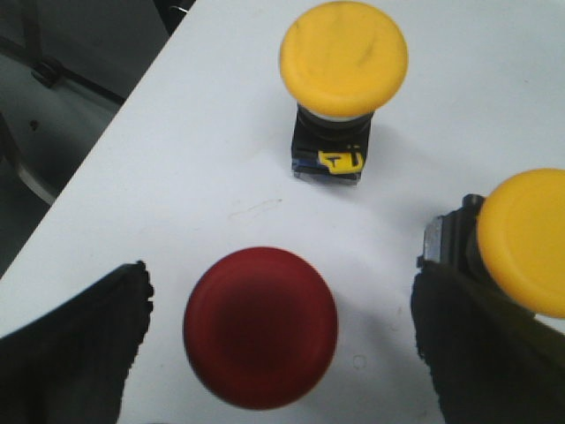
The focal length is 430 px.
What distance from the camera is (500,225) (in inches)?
4.33

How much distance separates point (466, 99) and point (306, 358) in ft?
0.501

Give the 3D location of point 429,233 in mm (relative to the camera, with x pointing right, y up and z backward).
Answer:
(60, -17, -179)

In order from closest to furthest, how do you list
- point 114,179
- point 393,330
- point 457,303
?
point 457,303 → point 393,330 → point 114,179

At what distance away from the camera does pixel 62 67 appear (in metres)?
0.982

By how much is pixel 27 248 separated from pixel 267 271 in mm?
135

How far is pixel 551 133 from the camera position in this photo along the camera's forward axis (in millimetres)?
196

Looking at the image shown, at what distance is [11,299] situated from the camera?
0.185m

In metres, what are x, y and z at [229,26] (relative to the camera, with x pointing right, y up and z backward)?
(-0.027, 0.084, -0.221)

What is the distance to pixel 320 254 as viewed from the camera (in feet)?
0.607

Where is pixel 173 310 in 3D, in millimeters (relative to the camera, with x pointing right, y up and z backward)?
(-46, -49, -181)

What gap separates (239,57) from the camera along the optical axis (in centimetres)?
21.5

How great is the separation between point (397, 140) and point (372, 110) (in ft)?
0.250

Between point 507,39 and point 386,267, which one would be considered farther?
point 507,39

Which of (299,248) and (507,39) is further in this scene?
(507,39)

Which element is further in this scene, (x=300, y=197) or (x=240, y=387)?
(x=300, y=197)

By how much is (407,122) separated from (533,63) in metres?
0.068

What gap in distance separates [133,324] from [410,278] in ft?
0.387

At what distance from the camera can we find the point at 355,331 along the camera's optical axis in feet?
0.576

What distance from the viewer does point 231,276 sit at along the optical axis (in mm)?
109

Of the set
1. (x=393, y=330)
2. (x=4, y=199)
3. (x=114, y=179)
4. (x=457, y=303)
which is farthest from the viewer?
(x=4, y=199)

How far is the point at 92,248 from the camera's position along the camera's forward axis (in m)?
0.190
